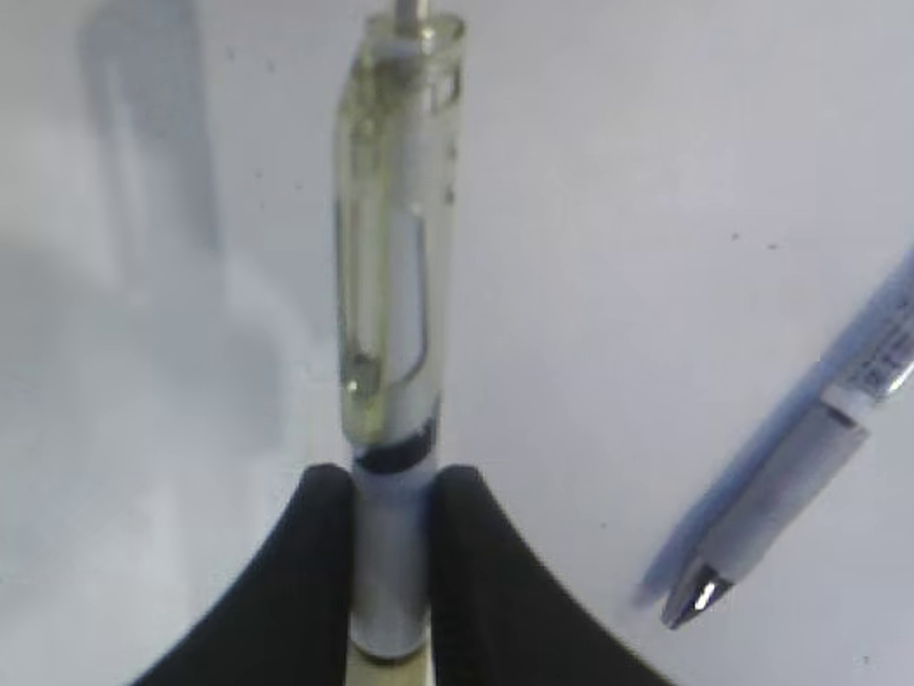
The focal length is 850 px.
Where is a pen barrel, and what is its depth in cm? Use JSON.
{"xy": [824, 436], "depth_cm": 16.6}
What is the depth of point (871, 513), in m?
0.182
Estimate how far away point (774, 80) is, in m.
0.148
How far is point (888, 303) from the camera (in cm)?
16.6
